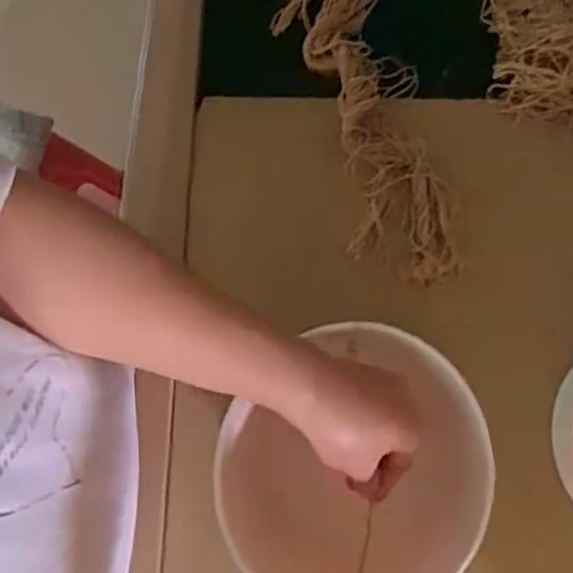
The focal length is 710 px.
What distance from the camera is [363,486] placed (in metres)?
0.478

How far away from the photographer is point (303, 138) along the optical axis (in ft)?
1.893

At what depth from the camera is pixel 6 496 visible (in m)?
0.340

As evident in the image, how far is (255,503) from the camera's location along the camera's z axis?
1.625ft

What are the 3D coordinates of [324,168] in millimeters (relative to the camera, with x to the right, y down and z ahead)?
(34, -101, 577)

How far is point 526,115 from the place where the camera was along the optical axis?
1.869 ft

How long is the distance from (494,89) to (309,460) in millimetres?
337

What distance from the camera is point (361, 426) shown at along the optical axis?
422 mm

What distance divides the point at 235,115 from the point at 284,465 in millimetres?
282

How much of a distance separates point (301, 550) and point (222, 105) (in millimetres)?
348

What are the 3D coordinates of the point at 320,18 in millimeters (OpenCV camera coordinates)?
(31, -238, 592)

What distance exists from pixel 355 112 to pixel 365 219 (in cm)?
9.0

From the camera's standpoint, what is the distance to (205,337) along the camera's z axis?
0.414m

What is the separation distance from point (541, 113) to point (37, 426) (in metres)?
0.443

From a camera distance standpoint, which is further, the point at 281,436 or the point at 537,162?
the point at 537,162

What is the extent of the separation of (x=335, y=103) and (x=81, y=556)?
36.8 centimetres

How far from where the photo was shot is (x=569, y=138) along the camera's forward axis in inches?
22.24

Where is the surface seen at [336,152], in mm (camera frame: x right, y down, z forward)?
(43, -114, 573)

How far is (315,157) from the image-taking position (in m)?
0.578
